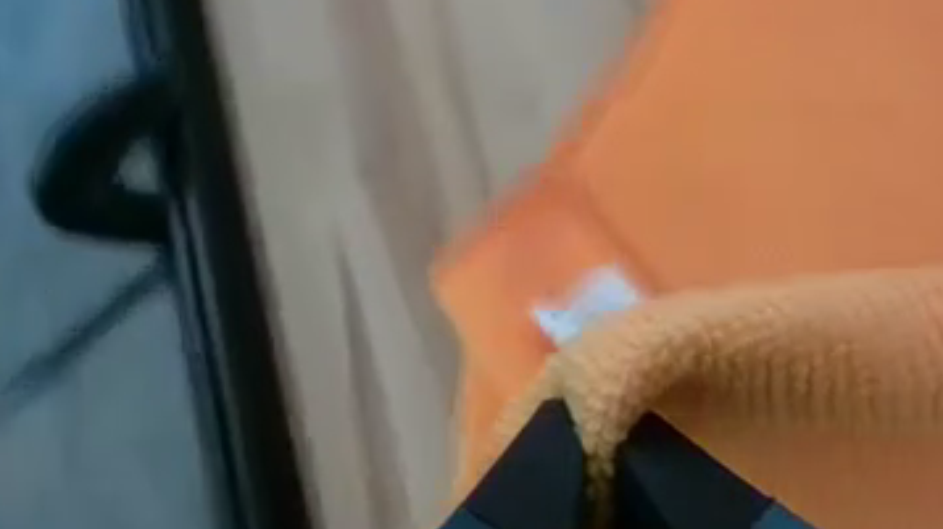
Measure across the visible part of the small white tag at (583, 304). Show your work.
Actual size ≈ 2.4 cm
Endpoints: (542, 328), (627, 280)
Size in the image = √((627 - 542)² + (328 - 280)²) = 98 px
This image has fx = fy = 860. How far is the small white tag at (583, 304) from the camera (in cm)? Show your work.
Distance from the camera = focal length × actual size / size in the image = 860 × 2.4 / 98 = 21.1 cm
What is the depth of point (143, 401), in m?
2.018
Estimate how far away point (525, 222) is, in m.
0.222
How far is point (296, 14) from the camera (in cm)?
31.1
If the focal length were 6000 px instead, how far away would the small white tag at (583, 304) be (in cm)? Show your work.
Distance from the camera = focal length × actual size / size in the image = 6000 × 2.4 / 98 = 146.9 cm
